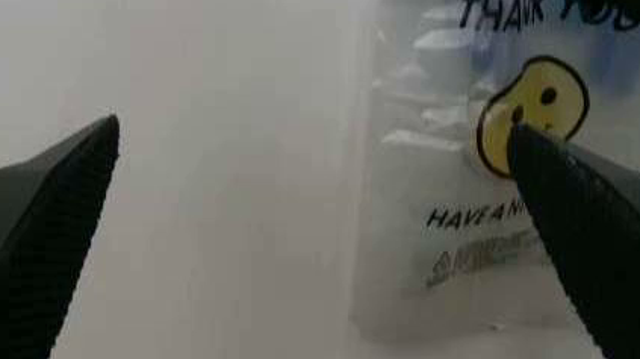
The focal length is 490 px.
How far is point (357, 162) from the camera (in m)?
0.508
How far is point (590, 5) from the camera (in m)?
0.472
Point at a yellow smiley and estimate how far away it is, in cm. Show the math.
Location: (545, 99)
Opposite edges: (484, 164), (575, 73)
Apparent span = √((575 − 484)² + (164 − 73)²) = 129 px
Real span ≈ 12.2 cm
Depth = focal length × real span / apparent span = 490 × 12.2 / 129 = 46.3 cm
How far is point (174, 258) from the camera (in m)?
0.520
